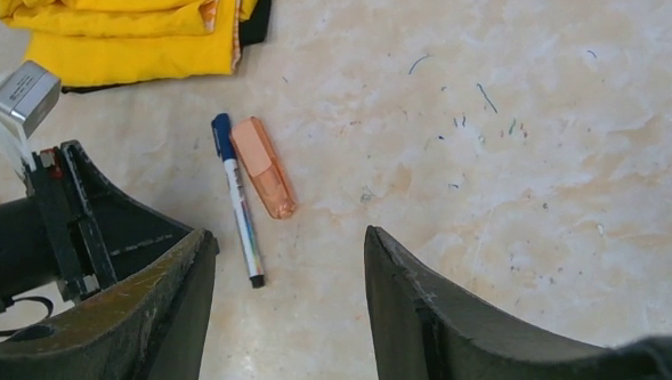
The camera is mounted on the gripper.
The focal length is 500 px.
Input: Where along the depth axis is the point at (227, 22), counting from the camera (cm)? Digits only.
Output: 38
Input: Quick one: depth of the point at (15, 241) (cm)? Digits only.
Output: 27
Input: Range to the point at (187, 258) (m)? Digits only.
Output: 0.11
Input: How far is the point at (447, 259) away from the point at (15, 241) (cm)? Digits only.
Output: 25
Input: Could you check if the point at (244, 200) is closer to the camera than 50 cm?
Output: Yes
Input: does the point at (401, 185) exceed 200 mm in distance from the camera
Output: Yes
